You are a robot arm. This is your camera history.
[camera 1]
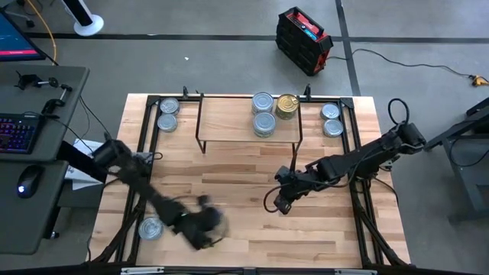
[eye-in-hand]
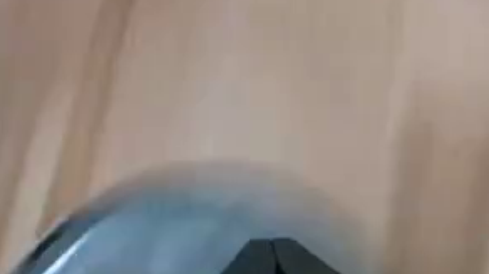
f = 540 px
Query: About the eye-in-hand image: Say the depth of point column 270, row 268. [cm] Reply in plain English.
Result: About 8.8 cm.
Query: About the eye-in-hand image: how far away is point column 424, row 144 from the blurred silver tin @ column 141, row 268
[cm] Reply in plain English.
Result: Somewhere around 8.4 cm.
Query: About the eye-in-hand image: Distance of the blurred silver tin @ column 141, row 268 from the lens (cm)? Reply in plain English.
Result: Somewhere near 13.7 cm.
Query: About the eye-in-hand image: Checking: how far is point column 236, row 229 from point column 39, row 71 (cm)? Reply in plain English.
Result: I get 7.7 cm.
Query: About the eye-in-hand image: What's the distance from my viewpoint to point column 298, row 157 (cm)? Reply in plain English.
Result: It's about 15.2 cm away.
